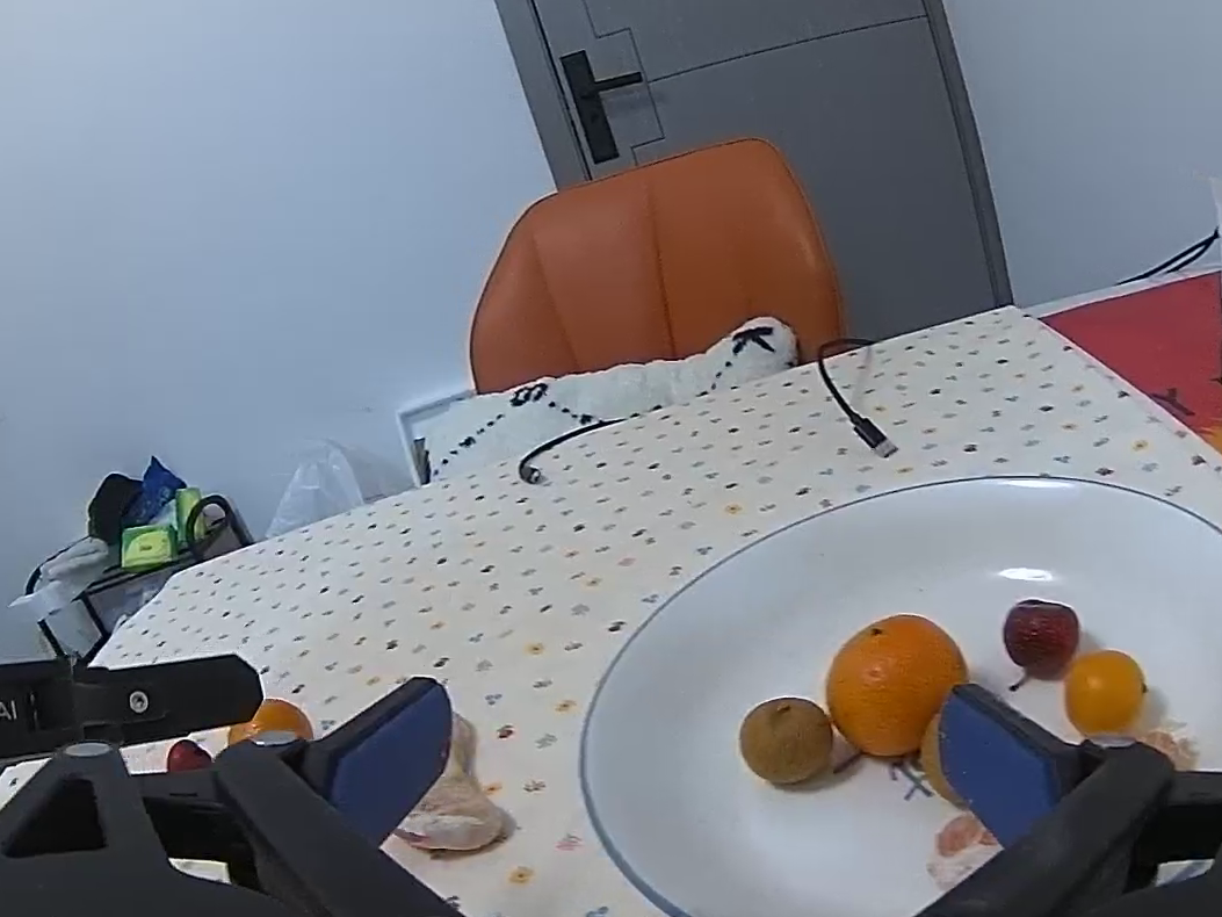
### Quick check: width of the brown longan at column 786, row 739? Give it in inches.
approx. 1.1 in

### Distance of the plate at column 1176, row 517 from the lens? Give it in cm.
approx. 25.2 cm

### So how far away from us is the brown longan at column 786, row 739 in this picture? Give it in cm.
approx. 24.0 cm

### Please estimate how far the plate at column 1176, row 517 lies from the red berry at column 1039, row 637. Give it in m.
approx. 0.064 m

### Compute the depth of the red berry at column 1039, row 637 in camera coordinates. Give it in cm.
approx. 24.7 cm

